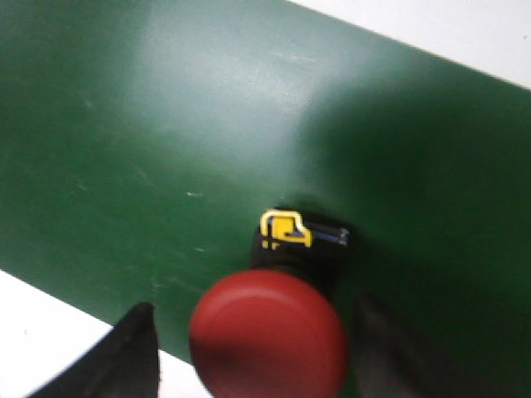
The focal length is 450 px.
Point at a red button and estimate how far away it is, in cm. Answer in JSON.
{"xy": [268, 339], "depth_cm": 10.5}
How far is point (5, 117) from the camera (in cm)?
19.9
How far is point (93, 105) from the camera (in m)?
0.19
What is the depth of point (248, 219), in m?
0.18
